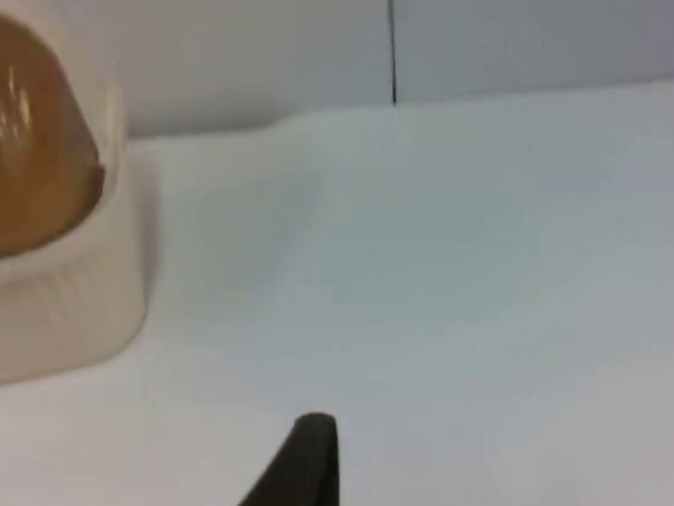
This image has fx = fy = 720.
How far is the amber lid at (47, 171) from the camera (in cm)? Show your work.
Actual size: about 13.1 cm
Edges: (47, 47), (47, 241)
Size in the image = 241 - 47 = 194 px
Depth = focal length * actual size / size in the image = 720 * 13.1 / 194 = 48.6 cm
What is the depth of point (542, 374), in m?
0.532
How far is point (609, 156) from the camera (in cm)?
72.6
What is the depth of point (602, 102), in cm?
80.1
